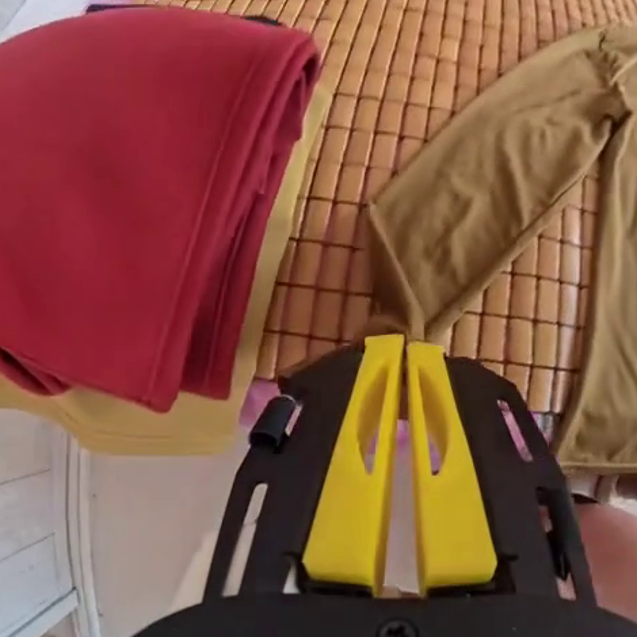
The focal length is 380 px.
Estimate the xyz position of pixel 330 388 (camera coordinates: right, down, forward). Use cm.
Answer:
(0.3, 1.8, 9.8)

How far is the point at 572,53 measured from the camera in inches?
13.10

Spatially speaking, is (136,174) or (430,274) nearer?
(136,174)

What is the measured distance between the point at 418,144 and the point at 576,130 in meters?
0.174

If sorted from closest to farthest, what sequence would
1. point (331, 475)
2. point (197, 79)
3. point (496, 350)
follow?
point (331, 475) < point (197, 79) < point (496, 350)

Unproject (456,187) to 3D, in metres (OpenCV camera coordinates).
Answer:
(0.115, -0.115, 0.305)

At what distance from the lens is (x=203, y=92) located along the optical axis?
185 millimetres

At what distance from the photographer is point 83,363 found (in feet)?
0.619

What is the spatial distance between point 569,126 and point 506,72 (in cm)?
9.1

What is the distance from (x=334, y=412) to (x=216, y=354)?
16.5 centimetres

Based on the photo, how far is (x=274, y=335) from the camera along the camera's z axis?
1.011ft

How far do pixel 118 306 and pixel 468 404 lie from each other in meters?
0.182

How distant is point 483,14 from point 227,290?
17.22 inches

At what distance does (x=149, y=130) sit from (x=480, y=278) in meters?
0.257

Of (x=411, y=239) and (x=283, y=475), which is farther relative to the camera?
(x=411, y=239)

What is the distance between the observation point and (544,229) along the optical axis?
0.297 m

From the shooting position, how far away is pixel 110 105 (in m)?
0.178

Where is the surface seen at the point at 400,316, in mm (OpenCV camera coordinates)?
(64, -2, 295)

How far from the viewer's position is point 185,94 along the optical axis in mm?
184

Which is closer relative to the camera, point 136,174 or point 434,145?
point 136,174

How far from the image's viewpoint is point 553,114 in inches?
12.42

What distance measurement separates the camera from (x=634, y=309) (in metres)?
0.279

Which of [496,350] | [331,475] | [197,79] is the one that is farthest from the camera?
[496,350]
